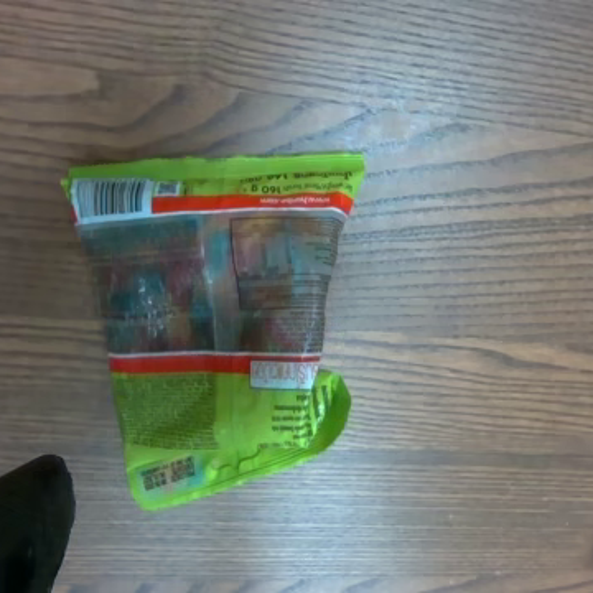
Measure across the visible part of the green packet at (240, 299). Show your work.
Actual size ≈ 15.3 cm
Endpoints: (210, 159), (278, 470)
Size in pixels = √((278 - 210)² + (470 - 159)²) = 318 px
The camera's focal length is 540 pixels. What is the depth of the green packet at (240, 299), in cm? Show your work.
Distance from the camera = focal length × actual size / size in pixels = 540 × 15.3 / 318 = 26.0 cm
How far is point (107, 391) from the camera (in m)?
0.289
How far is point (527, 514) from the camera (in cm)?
35.1
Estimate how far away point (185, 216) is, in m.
0.244
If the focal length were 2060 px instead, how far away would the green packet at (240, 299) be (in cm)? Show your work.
Distance from the camera = focal length × actual size / size in pixels = 2060 × 15.3 / 318 = 99.1 cm
